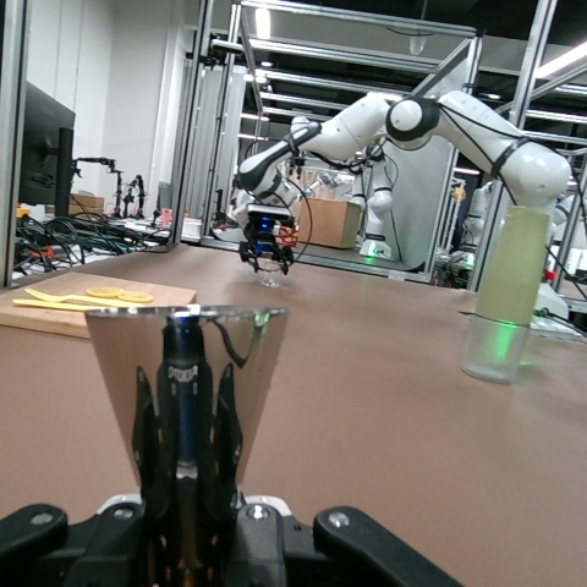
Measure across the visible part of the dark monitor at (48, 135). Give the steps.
True size ≈ 31.3 cm
Edge pixels: (43, 203), (51, 97)
Apparent size = √((51 - 43)² + (203 - 97)²) = 106 px
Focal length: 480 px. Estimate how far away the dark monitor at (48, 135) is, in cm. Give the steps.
Depth = focal length · true size / apparent size = 480 · 31.3 / 106 = 141.7 cm
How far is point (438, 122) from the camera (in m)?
1.12
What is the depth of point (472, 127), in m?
1.08
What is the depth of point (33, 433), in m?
0.34
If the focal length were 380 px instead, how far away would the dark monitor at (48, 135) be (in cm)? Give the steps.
Depth = focal length · true size / apparent size = 380 · 31.3 / 106 = 112.2 cm
